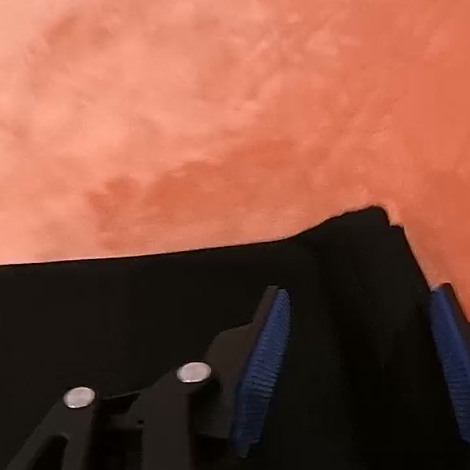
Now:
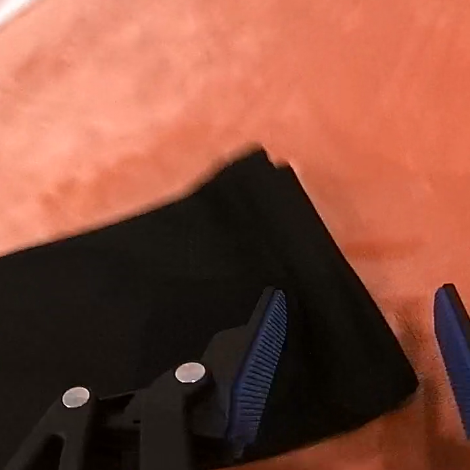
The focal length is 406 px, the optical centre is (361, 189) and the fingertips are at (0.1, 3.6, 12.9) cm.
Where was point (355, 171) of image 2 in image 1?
[433, 208]
